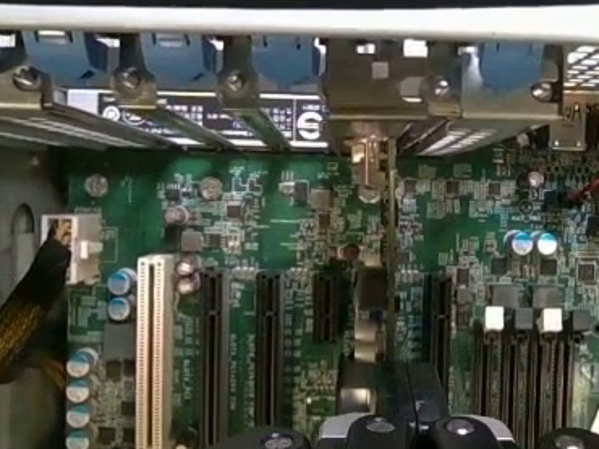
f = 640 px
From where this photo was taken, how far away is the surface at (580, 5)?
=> 8.2 centimetres
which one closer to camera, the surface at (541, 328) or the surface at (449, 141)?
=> the surface at (449, 141)
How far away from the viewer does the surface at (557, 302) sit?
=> 22.7 centimetres
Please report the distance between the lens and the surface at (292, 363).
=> 23.8 centimetres
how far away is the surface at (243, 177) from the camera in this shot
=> 23.8 centimetres
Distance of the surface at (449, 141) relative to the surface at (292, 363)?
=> 11.1 centimetres
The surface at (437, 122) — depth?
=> 13.5 centimetres
